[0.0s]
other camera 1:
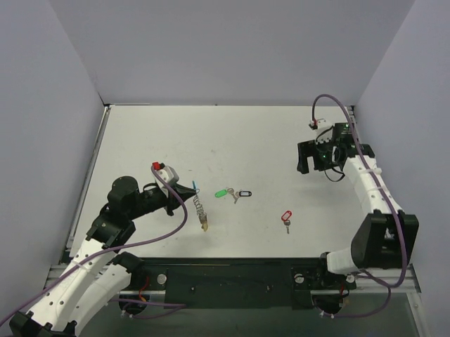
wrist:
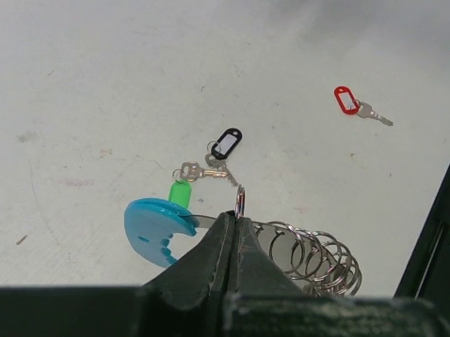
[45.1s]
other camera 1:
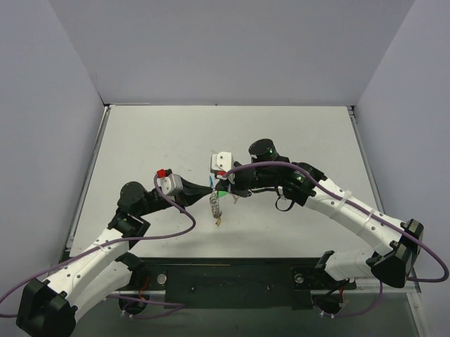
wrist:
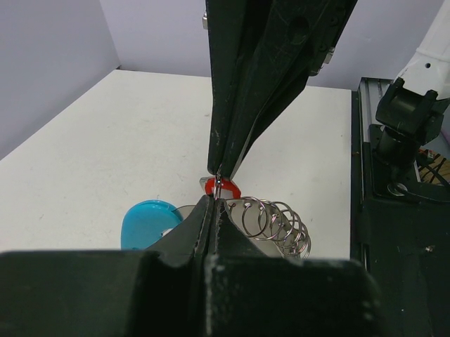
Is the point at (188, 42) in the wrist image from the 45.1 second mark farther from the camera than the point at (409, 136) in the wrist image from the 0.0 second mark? yes
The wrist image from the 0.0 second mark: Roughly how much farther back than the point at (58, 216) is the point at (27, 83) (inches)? 3.7 inches
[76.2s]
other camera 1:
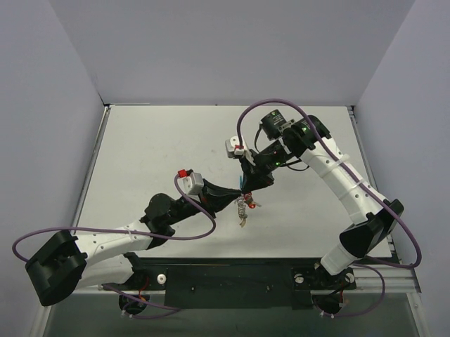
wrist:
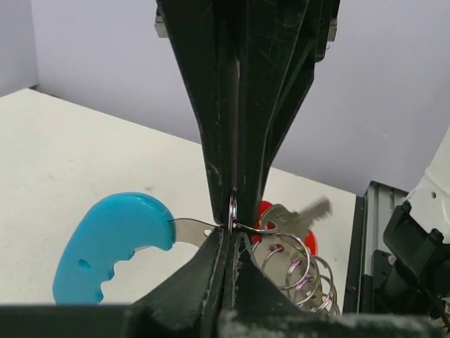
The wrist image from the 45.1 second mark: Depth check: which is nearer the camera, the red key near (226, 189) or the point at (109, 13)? the red key near (226, 189)
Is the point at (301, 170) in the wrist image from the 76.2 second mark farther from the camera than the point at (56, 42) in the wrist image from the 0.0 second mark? yes
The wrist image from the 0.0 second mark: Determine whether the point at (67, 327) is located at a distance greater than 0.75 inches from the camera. yes
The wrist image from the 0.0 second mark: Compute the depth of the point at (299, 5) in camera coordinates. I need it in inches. 23.0 inches
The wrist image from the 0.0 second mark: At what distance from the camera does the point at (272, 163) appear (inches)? 17.1 inches
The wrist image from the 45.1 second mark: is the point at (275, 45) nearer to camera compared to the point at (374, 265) yes
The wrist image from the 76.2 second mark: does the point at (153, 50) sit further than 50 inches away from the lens no
